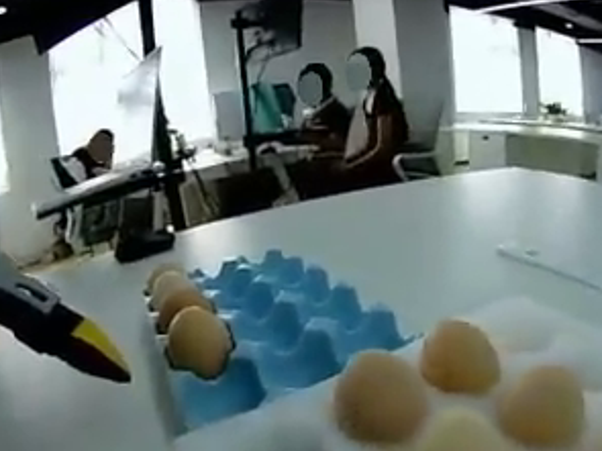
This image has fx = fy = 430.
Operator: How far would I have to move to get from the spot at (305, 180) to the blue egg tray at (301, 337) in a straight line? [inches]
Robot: 84.5 in.
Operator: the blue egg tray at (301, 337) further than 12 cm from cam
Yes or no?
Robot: Yes.
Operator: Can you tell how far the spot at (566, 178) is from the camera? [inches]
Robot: 36.3 in.
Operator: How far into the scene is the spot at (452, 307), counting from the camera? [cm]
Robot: 33.3 cm.
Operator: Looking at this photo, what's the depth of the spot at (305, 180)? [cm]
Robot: 238.0 cm.
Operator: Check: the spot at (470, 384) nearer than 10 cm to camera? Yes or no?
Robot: No.
